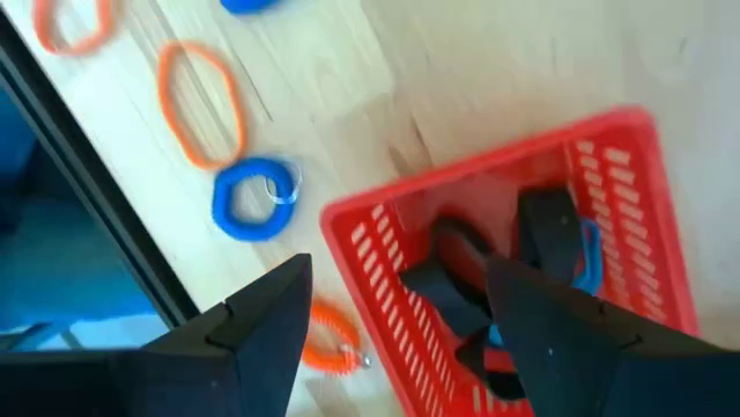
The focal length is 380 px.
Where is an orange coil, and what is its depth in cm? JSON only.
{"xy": [176, 46], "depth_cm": 19.4}
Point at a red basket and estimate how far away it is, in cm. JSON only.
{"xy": [597, 155], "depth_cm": 14.6}
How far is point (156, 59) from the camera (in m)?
0.200
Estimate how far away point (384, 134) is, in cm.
18.5
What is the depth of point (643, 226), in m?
0.128
